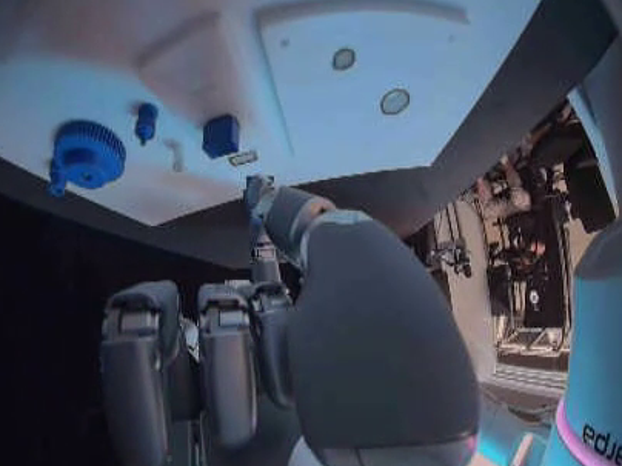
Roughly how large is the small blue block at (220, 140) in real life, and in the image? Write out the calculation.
Real size ≈ 2.4 cm
Edge pixels: (220, 116), (220, 157)
Size in pixels = 157 - 116 = 41 px
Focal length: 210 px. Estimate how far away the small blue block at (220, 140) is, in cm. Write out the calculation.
Distance from the camera = focal length * real size / size in pixels = 210 * 2.4 / 41 = 12.3 cm
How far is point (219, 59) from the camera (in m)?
0.081
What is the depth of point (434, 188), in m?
0.280
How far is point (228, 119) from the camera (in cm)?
11.5
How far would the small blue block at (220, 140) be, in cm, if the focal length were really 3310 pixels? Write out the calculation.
Distance from the camera = focal length * real size / size in pixels = 3310 * 2.4 / 41 = 193.8 cm
